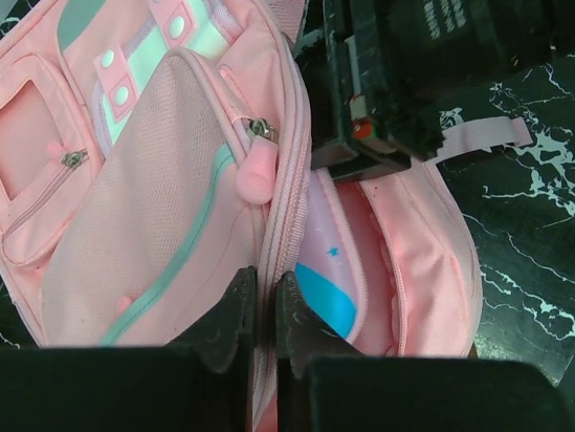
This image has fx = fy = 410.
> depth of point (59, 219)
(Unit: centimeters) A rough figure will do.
28 centimeters.
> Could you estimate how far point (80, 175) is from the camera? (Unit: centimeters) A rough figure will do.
28 centimeters.
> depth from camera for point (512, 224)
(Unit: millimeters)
364 millimeters.
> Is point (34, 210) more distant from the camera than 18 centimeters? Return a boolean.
True
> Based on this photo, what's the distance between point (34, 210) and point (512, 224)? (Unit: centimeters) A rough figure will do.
39 centimeters.
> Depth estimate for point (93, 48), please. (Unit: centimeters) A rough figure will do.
28 centimeters.
